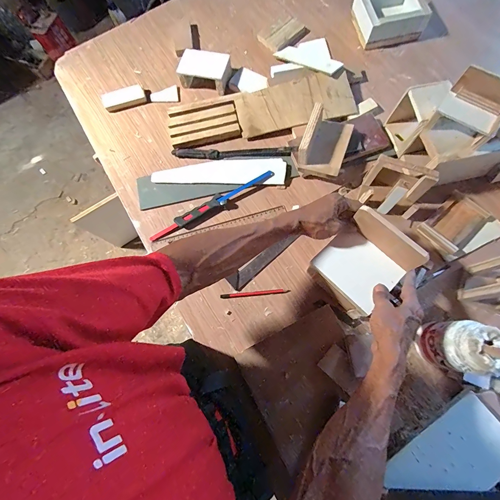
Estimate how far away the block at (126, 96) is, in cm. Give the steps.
Edges: (102, 104), (145, 92)
Physical size parallel to the image plane: about 11.5 cm
Size in pixels = sqrt((145 - 102)^2 + (104 - 92)^2) = 45 px
Focal length: about 270 px
Depth = focal length * physical size / size in pixels = 270 * 11.5 / 45 = 69.0 cm
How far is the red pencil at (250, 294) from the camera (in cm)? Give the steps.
Edges: (220, 296), (289, 291)
Physical size parallel to the image plane: about 14.3 cm
Size in pixels = sqrt((289 - 220)^2 + (296 - 291)^2) = 69 px
Depth = focal length * physical size / size in pixels = 270 * 14.3 / 69 = 56.0 cm
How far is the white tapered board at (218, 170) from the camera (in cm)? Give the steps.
Edges: (153, 172), (286, 172)
Physical size parallel to the image plane: about 30.6 cm
Size in pixels = 286 - 153 = 133 px
Depth = focal length * physical size / size in pixels = 270 * 30.6 / 133 = 62.1 cm
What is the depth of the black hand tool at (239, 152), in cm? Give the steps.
Edges: (171, 154), (291, 152)
Physical size parallel to the image plane: about 28.0 cm
Size in pixels = sqrt((291 - 171)^2 + (154 - 152)^2) = 120 px
Depth = focal length * physical size / size in pixels = 270 * 28.0 / 120 = 63.0 cm
